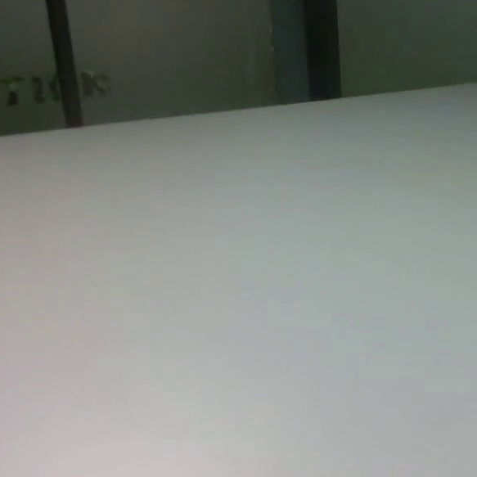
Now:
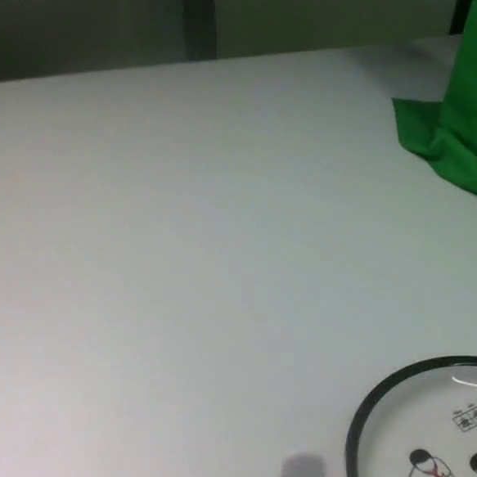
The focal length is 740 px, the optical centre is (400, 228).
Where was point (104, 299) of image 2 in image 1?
[253, 354]
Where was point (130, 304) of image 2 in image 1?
[284, 360]
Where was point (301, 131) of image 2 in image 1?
[459, 163]
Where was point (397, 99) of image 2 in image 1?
out of view
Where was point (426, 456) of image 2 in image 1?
out of view
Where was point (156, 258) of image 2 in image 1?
[311, 305]
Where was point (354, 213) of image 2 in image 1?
out of view
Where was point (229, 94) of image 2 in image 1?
[374, 129]
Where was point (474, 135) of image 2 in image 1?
out of view
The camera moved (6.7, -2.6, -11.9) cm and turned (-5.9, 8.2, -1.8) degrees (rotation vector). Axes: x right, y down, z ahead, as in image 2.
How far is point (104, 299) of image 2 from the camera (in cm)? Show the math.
Match in image 1: (253, 354)
Lens distortion: small
Corrected for the turn = (253, 354) rotated by (5.9, -8.2, 1.8) degrees = (138, 274)
Shift in x = 138 − 104 = 34 px
Pixels from centre = 138 − 400 = -262 px
Depth = (focal length × move right − pixels from centre × move ahead) ÷ shift = (740 × 6.7 − (-262) × (-11.9)) ÷ 34 = (4958 − 3117.8) ÷ 34 = 1840.2 ÷ 34 = 54.1 cm
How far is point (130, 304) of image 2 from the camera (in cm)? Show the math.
Match in image 1: (284, 360)
Lens distortion: small
Corrected for the turn = (284, 360) rotated by (5.9, -8.2, 1.8) degrees = (171, 280)
Shift in x = 171 − 130 = 41 px
Pixels from centre = 171 − 400 = -229 px
Depth = (focal length × move right − pixels from centre × move ahead) ÷ shift = (740 × 6.7 − (-229) × (-11.9)) ÷ 41 = (4958 − 2725.1) ÷ 41 = 2232.9 ÷ 41 = 54.5 cm
